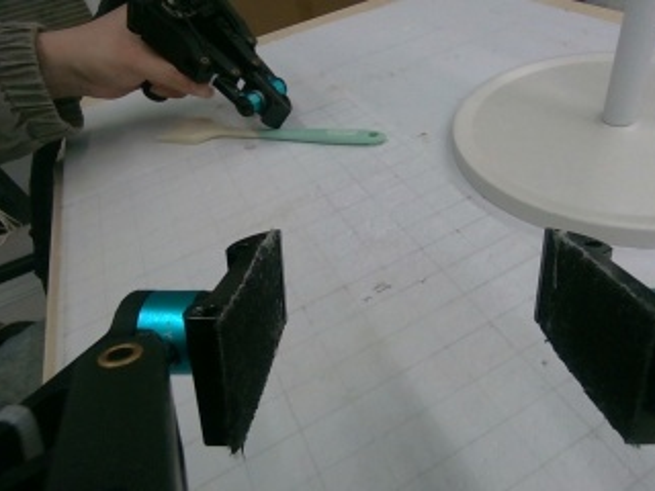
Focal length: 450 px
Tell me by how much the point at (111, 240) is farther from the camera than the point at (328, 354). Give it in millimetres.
103 millimeters
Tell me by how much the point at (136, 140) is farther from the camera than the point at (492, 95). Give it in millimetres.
93 millimeters
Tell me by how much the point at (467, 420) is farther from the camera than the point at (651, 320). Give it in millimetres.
105 millimeters
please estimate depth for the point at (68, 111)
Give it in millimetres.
399 millimeters
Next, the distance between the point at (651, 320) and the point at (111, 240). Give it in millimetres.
312 millimeters
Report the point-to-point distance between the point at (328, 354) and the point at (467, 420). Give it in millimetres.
67 millimeters
